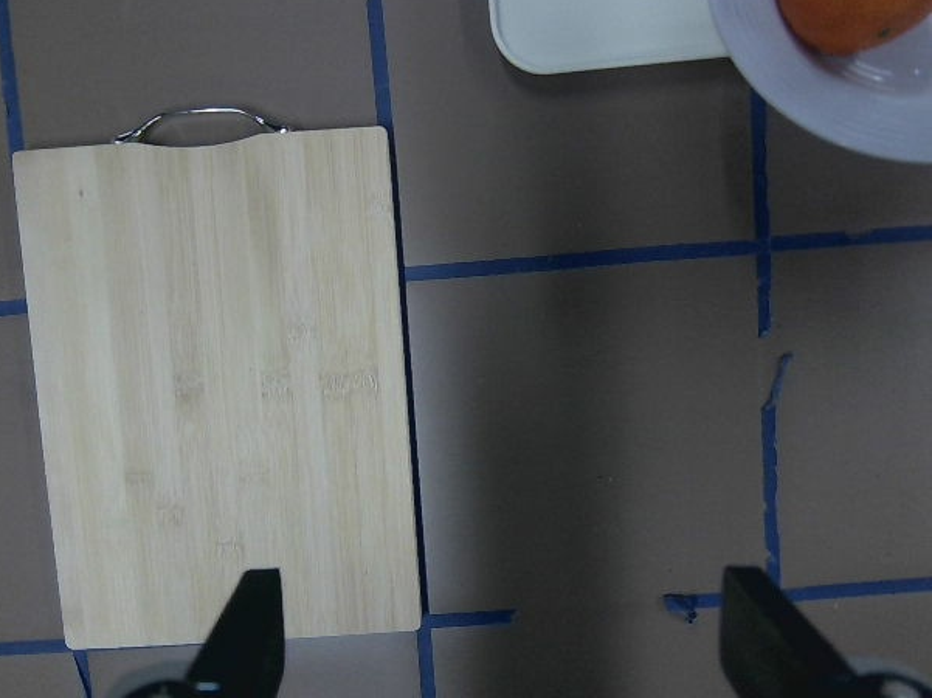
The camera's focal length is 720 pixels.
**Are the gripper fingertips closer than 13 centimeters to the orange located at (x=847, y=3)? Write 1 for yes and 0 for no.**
0

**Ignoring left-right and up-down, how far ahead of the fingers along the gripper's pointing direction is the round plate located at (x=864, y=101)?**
Moving straight along its axis, the tool tip reaches the level of the round plate located at (x=864, y=101) after 20.3 centimeters.

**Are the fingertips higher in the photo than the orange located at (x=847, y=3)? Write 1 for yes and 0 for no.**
0.

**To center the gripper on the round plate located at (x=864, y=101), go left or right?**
To reach the round plate located at (x=864, y=101), the hand has to go right.

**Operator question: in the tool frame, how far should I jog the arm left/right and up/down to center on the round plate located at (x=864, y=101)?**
Aligning the claw with the round plate located at (x=864, y=101) in the tool frame takes 19.0 centimeters right and 14.5 centimeters up.

